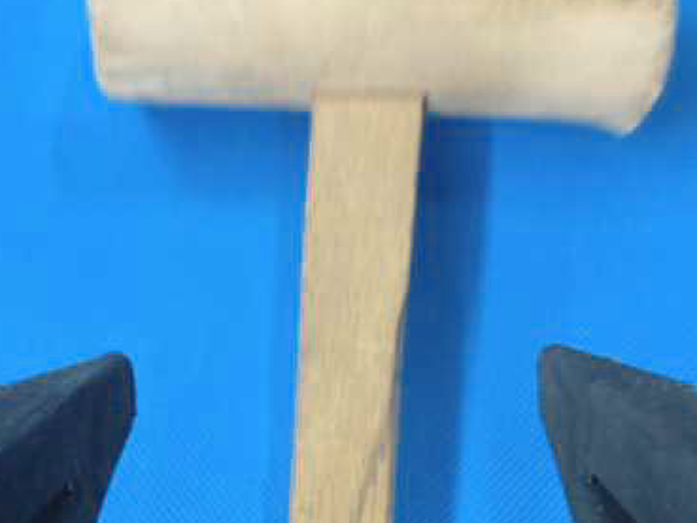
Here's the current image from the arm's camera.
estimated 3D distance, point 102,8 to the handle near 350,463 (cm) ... 10.1
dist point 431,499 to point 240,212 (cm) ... 7.3
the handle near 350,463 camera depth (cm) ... 22.7
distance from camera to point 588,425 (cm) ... 13.2
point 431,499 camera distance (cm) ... 24.0
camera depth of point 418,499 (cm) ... 24.0
